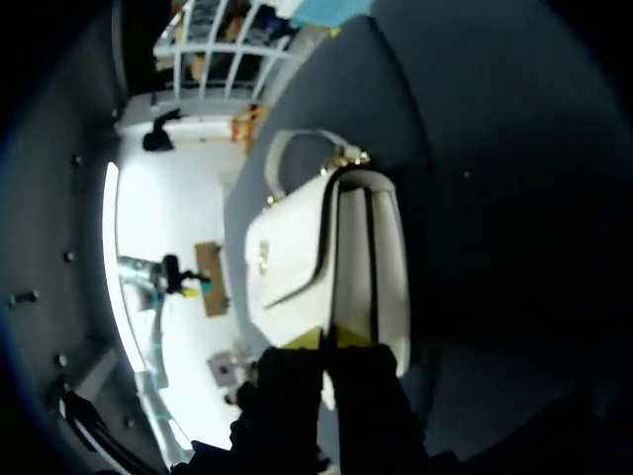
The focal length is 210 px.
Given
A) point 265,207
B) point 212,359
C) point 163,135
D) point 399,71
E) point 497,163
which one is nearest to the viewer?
point 497,163

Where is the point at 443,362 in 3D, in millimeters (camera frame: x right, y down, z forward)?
(71, 71, 100)

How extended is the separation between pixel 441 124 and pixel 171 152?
3317 millimetres

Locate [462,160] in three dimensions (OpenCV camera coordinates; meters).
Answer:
(0.068, -0.043, 0.083)

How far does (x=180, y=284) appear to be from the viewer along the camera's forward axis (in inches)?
21.07

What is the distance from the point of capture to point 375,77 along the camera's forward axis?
116 millimetres

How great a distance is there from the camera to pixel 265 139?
33.0cm

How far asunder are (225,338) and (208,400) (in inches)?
46.56

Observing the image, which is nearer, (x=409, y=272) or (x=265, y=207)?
(x=409, y=272)

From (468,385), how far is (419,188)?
0.398 feet

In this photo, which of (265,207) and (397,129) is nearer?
(397,129)

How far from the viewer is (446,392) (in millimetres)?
95

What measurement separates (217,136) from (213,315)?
2.546 meters

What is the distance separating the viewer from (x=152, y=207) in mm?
2037

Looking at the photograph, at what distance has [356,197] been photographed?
122mm

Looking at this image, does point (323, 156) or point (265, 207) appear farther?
point (265, 207)

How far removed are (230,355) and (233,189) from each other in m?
2.938

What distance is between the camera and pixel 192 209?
2372 mm

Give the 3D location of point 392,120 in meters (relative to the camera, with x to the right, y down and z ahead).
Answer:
(0.043, -0.082, 0.114)

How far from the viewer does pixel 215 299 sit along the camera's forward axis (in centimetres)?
214.3

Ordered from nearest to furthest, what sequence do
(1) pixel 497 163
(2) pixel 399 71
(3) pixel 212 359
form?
(1) pixel 497 163 < (2) pixel 399 71 < (3) pixel 212 359

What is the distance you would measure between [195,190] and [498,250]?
120.91 inches

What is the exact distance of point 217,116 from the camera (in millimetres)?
2511
